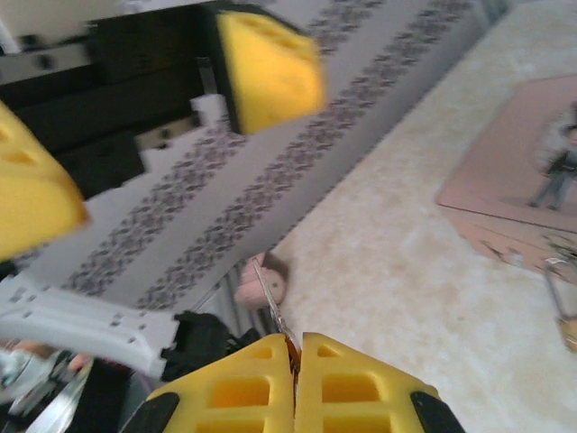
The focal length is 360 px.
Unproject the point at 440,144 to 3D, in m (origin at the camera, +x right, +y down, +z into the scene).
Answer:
(0.237, -0.118, 0.552)

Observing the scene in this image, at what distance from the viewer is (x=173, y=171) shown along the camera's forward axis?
66.1 cm

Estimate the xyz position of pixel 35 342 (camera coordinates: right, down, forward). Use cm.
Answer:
(-27.0, 13.0, 37.4)

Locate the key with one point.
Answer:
(273, 307)

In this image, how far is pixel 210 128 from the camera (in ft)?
2.137

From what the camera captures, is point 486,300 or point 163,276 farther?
point 163,276

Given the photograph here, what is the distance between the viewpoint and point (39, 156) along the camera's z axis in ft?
0.287

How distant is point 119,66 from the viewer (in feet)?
0.507

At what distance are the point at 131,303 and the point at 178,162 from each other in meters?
0.314

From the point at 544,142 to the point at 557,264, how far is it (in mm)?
109

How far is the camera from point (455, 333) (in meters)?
0.351

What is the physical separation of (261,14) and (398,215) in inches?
15.79

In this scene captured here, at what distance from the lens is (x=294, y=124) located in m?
0.694

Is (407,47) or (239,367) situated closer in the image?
(239,367)

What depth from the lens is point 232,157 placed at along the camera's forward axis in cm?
68.3

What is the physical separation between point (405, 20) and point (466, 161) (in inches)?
17.78

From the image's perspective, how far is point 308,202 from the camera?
0.763 m
